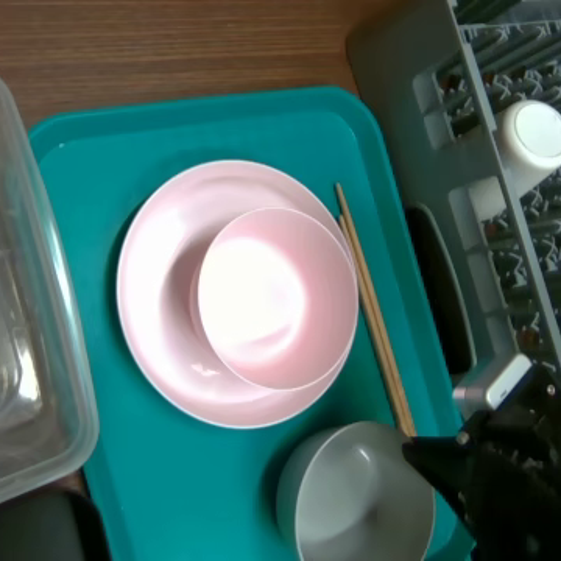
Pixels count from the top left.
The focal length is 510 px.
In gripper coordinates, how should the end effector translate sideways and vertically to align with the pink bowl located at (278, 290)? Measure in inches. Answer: Right by 1.4in; down by 3.9in
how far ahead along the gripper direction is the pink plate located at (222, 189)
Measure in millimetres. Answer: 285mm
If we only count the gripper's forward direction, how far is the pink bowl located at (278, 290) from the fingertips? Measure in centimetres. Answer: 26.6cm
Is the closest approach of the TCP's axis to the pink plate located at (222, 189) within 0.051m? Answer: Yes
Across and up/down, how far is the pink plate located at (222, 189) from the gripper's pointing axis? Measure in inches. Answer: Left by 0.2in; down by 1.1in
